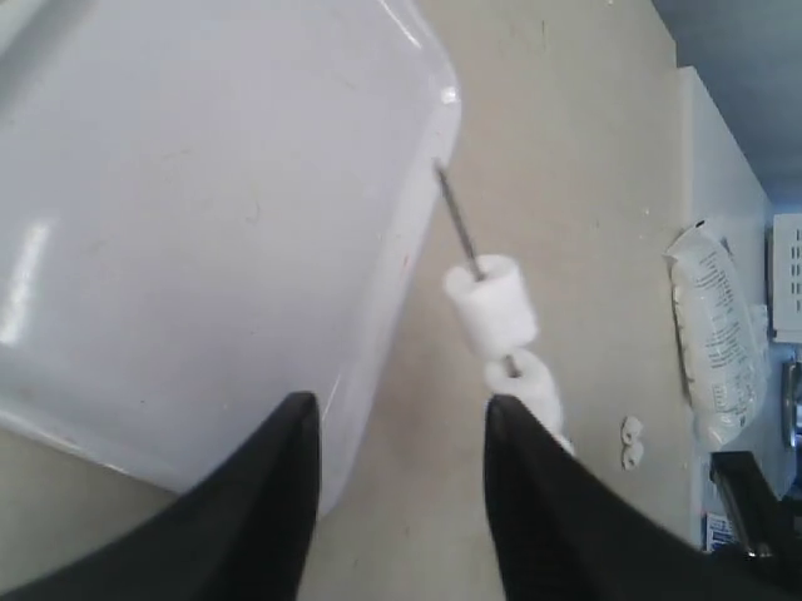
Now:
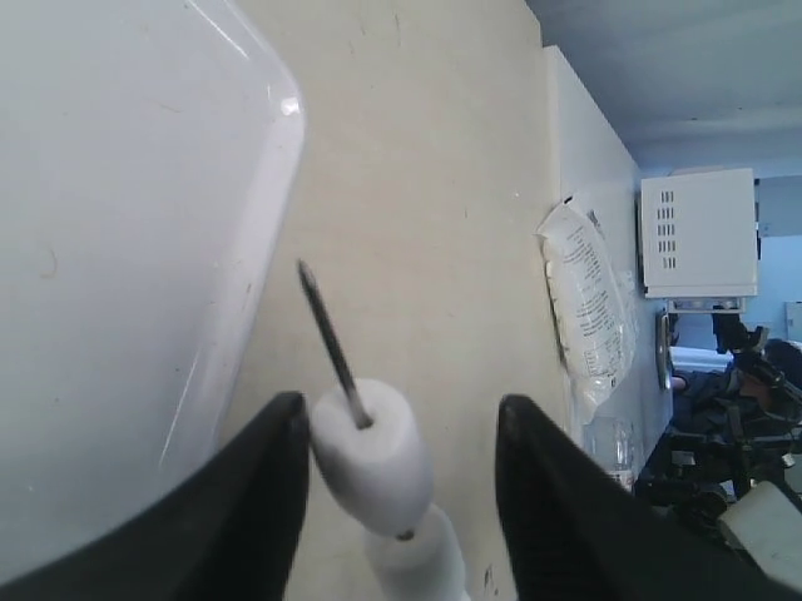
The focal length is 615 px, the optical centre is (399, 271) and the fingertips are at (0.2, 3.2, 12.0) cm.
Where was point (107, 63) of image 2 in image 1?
[305, 40]
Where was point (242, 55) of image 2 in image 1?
[412, 45]
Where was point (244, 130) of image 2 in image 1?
[409, 114]
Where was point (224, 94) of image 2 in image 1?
[395, 79]
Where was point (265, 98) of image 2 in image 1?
[427, 86]
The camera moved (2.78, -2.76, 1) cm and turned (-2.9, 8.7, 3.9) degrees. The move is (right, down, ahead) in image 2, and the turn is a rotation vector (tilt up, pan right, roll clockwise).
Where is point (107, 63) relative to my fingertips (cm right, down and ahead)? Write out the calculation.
In image 1: (305, 40)
Lens distortion: small
Without the rotation = (305, 40) rotated by (2.9, -8.7, -3.9) degrees = (186, 5)
Disparity in x = 186 - 107 = 79 px
Pixels from centre = 186 - 399 = -213 px
Depth = (focal length * move right - pixels from centre * move ahead) / disparity = (615 * 2.78 - (-213) * 1) / 79 = (1709.7 - (-213)) / 79 = 1922.7 / 79 = 24.3 cm
Right of the camera: about -11.4 cm
Down from the camera: about -8.1 cm
From the fingertips = (right, down, depth) - fingertips = (-11.4, -8.1, 24.3) - (0.2, 3.2, 12.0) = (-11.6, -11.3, 12.3) cm
Would the fingertips close on that exact spot? no
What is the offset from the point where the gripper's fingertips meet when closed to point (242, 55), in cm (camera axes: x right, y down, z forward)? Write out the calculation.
In image 1: (412, 45)
Lens distortion: small
Without the rotation = (412, 45) rotated by (2.9, -8.7, -3.9) degrees = (300, 9)
Disparity in x = 300 - 242 = 58 px
Pixels from centre = 300 - 399 = -99 px
Depth = (focal length * move right - pixels from centre * move ahead) / disparity = (615 * 2.78 - (-99) * 1) / 58 = (1709.7 - (-99)) / 58 = 1808.7 / 58 = 31.2 cm
Right of the camera = (x - centre x) * depth / focal length = (242 - 399) * 31.2 / 615 = -8.0 cm
Down from the camera = (y - centre y) * depth / focal length = (55 - 271) * 31.2 / 615 = -11.0 cm
From the fingertips = (right, down, depth) - fingertips = (-8.0, -11.0, 31.2) - (0.2, 3.2, 12.0) = (-8.2, -14.2, 19.2) cm
Would the fingertips close on that exact spot? no
